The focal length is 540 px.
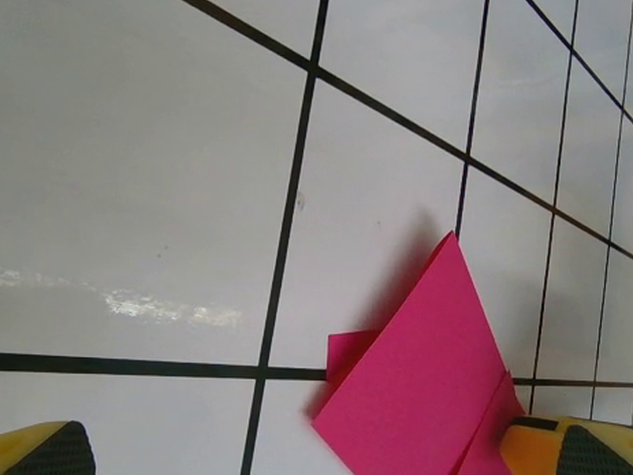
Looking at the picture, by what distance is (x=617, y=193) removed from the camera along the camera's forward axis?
39.5 centimetres

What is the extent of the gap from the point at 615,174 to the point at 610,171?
0.035 feet

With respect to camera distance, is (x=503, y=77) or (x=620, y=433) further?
(x=503, y=77)

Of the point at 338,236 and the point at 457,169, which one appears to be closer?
the point at 338,236

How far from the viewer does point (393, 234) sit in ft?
0.694

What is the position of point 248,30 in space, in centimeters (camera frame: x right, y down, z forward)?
(-2.0, -6.1, 16.2)

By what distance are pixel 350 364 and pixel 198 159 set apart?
9.3cm

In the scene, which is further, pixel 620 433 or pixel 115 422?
pixel 115 422

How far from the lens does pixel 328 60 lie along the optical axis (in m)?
0.185

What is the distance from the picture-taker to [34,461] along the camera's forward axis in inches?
3.05

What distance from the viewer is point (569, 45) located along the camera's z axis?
32.7 cm

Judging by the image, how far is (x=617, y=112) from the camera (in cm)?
39.0

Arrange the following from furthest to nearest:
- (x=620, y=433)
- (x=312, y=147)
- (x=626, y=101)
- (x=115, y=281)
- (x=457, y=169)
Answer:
(x=626, y=101) > (x=457, y=169) > (x=312, y=147) > (x=115, y=281) > (x=620, y=433)

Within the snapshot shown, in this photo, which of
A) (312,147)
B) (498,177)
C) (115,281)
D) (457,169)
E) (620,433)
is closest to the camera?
(620,433)

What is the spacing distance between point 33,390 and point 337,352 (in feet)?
0.328

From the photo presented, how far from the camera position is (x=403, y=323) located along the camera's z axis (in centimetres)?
21.2

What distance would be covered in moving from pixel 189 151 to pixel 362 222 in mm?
74

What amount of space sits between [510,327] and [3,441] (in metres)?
0.252

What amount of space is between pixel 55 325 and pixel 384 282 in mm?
121

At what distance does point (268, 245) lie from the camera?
0.553 ft

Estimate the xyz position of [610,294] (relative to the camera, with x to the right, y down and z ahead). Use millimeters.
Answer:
(213, 42, 389)

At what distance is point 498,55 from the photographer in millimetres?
266

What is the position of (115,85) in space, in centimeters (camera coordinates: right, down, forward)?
(-5.0, -3.7, 13.4)
